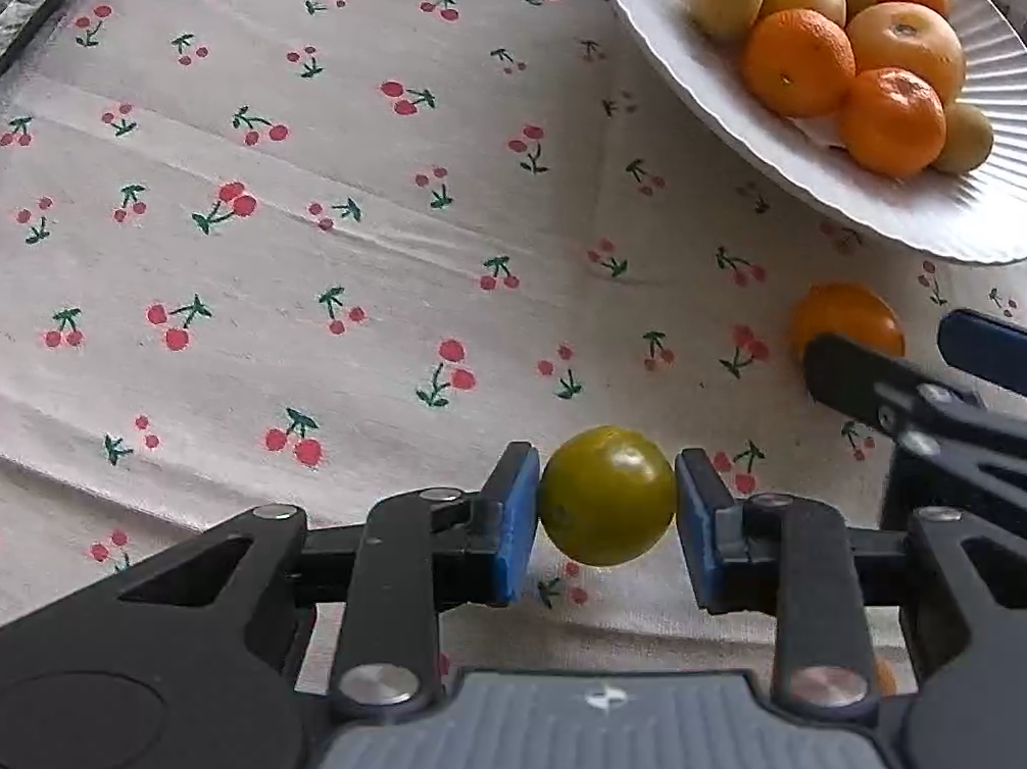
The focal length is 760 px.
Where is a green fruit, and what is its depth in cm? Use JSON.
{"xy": [607, 495], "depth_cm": 13.9}
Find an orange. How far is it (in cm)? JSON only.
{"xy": [794, 58], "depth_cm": 23.5}
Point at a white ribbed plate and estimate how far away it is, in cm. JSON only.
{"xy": [998, 214], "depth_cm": 24.3}
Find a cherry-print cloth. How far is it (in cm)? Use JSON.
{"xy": [335, 201], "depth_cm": 19.9}
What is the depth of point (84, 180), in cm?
17.3
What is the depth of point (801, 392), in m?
0.22
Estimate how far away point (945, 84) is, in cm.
25.6
